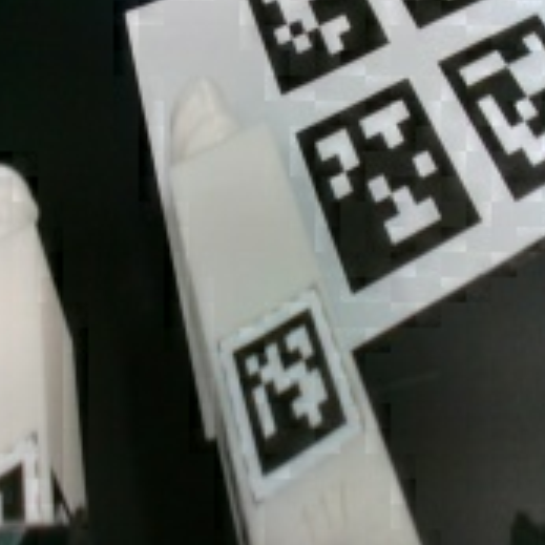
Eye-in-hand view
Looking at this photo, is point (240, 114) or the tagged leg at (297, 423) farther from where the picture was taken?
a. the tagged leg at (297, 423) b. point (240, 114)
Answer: b. point (240, 114)
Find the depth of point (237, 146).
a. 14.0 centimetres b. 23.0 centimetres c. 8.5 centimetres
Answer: a. 14.0 centimetres
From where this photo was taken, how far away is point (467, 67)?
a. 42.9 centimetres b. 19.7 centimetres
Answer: b. 19.7 centimetres
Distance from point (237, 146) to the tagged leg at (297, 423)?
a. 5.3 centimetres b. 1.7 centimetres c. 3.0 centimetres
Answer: a. 5.3 centimetres
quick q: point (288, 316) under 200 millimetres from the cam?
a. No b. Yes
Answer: b. Yes
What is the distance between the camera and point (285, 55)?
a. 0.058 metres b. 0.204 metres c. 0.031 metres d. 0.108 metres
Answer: b. 0.204 metres
